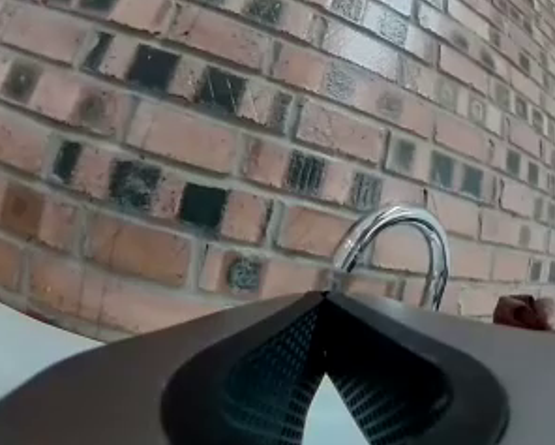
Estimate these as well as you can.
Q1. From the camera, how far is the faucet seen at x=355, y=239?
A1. 23.5 cm.

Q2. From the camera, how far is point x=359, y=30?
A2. 30.9 cm.

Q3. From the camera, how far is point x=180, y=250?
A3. 29.3 cm.

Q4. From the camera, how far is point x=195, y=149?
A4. 28.6 cm.

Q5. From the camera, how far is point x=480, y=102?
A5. 36.6 cm.

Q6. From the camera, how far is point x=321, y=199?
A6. 32.1 cm.

